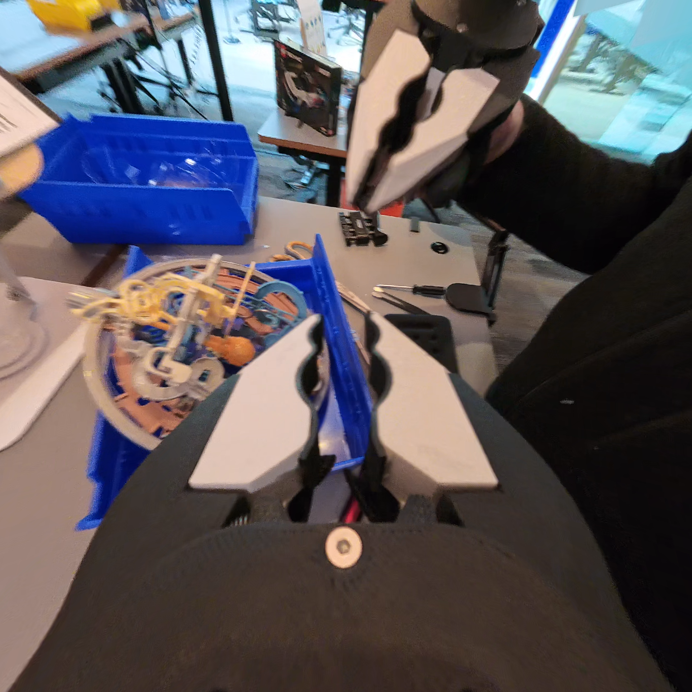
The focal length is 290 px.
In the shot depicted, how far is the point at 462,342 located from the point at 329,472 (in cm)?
27.7

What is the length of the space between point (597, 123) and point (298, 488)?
4.83 meters

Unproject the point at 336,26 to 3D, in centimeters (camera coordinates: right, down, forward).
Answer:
(-16.0, -536.8, 487.2)

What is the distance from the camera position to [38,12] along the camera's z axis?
1626mm

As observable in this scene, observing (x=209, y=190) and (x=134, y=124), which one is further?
(x=134, y=124)

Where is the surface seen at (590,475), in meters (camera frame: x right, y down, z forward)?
(0.176, 0.093, 0.209)

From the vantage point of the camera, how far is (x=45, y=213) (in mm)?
408

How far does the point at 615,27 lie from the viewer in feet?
7.44

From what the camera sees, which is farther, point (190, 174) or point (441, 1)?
point (190, 174)

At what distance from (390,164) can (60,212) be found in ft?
1.67

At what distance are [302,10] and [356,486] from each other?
6.973 ft

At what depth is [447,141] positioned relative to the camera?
14.8 cm

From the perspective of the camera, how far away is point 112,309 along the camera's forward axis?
0.21 m

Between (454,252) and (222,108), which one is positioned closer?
(454,252)

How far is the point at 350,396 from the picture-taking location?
0.29 m

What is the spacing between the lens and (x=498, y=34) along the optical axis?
0.16 m

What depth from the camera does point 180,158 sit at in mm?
535

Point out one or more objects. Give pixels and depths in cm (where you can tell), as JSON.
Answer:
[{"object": "black stand", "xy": [471, 299], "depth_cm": 46.5}, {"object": "blue bin", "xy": [338, 359], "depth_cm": 32.2}, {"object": "screwdriver", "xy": [412, 289], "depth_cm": 47.0}, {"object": "clear round puzzle globe", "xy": [176, 337]}]
